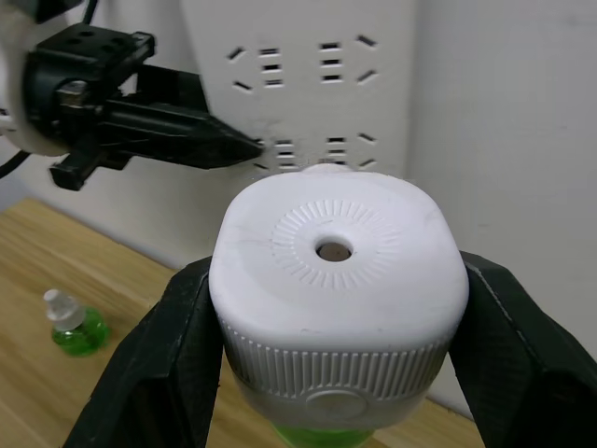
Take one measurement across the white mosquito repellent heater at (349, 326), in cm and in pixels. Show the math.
Physical span ≈ 6.9 cm
Opposite edges: (307, 168), (377, 428)
Span in the image = √((377 − 307)² + (428 − 168)²) = 269 px
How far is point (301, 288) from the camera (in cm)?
7.3
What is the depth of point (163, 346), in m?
0.062
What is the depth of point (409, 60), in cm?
15.7
